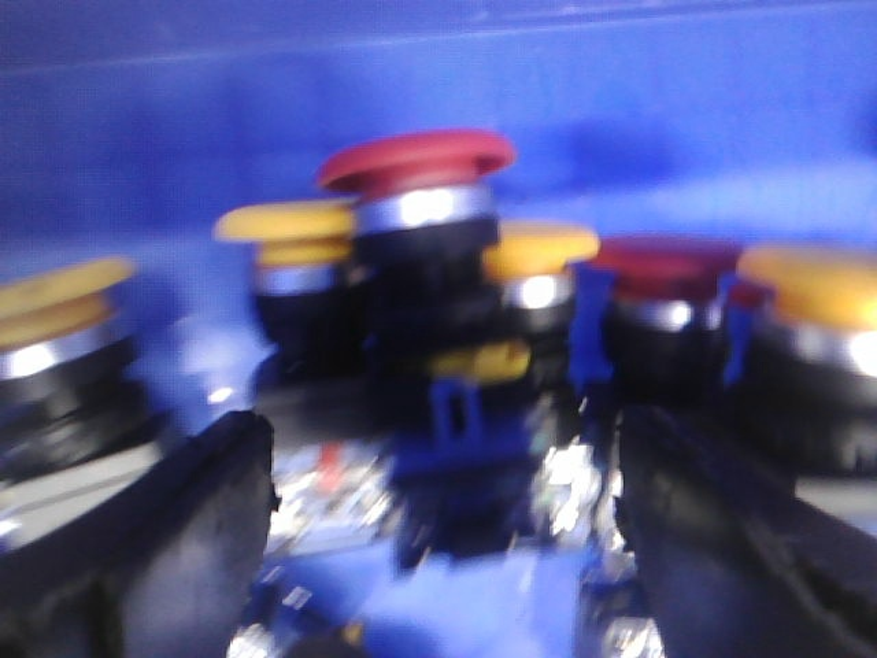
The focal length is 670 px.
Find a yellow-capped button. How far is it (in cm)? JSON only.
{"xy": [535, 247], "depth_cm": 14.6}
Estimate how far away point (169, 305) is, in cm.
16.8
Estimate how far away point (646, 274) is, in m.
0.153
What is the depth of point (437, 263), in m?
0.119
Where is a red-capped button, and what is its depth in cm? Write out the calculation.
Position in the image: (433, 158)
Edges: (317, 179), (512, 146)
Span in pixels = sqrt((512 - 317)^2 + (179 - 146)^2) = 198 px
Real span: about 3.6 cm
Depth = focal length * real span / span in pixels = 670 * 3.6 / 198 = 12.2 cm
